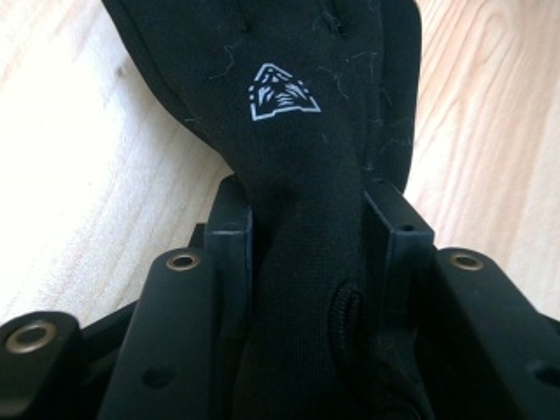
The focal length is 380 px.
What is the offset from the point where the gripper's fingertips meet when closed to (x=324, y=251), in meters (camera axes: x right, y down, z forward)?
(0.001, 0.002, -0.030)

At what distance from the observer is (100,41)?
130 mm

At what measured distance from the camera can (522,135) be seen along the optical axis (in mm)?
157

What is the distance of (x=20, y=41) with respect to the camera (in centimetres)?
12.4

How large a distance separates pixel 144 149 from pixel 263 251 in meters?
0.06

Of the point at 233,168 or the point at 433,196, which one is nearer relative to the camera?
the point at 233,168

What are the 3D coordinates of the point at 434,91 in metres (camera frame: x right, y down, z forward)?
(0.064, -0.049, 0.156)

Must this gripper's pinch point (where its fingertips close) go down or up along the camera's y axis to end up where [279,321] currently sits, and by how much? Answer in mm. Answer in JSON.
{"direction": "down", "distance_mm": 17}

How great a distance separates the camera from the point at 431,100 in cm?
15.4

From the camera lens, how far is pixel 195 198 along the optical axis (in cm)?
12.1

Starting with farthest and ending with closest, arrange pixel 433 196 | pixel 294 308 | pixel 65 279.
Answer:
pixel 433 196 > pixel 65 279 > pixel 294 308

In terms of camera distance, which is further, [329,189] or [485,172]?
[485,172]

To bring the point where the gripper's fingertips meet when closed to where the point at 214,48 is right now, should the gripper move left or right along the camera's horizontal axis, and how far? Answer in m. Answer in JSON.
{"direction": "left", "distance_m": 0.026}

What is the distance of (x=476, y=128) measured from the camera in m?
0.15

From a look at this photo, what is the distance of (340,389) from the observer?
0.255ft

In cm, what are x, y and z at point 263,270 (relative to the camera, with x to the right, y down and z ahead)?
(-0.4, 1.3, 8.5)

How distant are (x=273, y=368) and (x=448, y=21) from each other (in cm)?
16.8

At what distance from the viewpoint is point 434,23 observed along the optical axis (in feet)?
0.55

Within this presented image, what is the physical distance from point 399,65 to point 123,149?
96 mm

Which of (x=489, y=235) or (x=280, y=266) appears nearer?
(x=280, y=266)

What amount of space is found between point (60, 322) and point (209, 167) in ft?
0.24

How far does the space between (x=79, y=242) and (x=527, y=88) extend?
187mm

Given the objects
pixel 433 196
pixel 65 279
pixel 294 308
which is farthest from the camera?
pixel 433 196

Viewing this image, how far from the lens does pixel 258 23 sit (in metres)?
0.10

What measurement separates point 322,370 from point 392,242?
30 millimetres

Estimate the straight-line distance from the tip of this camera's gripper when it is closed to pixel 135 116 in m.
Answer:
0.07

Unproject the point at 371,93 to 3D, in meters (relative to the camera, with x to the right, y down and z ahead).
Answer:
(0.028, -0.036, 0.117)
